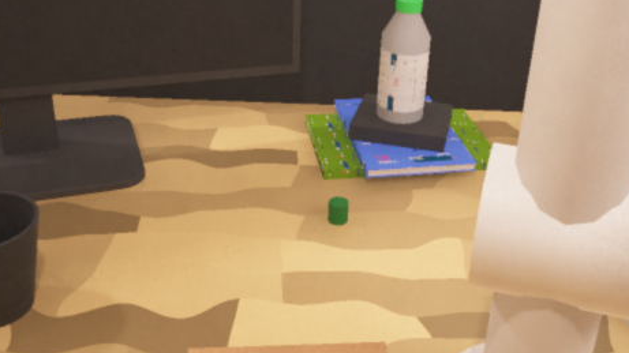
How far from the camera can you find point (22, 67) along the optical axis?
81.4 centimetres

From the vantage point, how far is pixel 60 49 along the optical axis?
2.678 ft

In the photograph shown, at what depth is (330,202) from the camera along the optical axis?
2.534 feet

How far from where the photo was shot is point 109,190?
32.41 inches

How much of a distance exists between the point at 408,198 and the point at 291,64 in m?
0.221

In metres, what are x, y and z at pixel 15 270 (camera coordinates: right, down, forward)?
(-0.228, 0.072, 0.620)

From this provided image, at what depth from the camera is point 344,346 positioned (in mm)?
549

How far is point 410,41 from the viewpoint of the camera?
84.0 cm

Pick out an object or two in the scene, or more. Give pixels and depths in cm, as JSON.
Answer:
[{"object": "bottle", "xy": [403, 63], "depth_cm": 85.2}, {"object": "cap", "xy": [337, 210], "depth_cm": 76.7}]

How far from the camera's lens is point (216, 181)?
84.6 cm

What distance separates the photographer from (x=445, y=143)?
2.905ft

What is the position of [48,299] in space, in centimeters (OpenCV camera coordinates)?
(-22.1, 10.2, 67.3)
